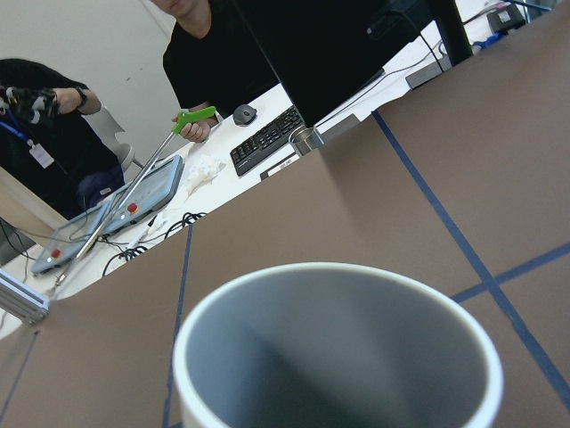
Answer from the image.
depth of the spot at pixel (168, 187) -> In camera coordinates, the spot at pixel (168, 187) has a depth of 1.19 metres.
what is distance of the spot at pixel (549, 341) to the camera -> Seen from the camera, the spot at pixel (549, 341) lies at a depth of 0.33 metres.
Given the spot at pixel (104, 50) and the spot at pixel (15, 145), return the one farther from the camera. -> Of the spot at pixel (104, 50) and the spot at pixel (15, 145), the one sitting further away is the spot at pixel (104, 50).
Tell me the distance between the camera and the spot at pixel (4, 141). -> The distance between the camera and the spot at pixel (4, 141) comes out to 1.62 metres.
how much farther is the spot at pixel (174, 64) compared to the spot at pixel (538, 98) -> Subtracting the depth of the spot at pixel (538, 98) from that of the spot at pixel (174, 64) gives 1.01 metres.
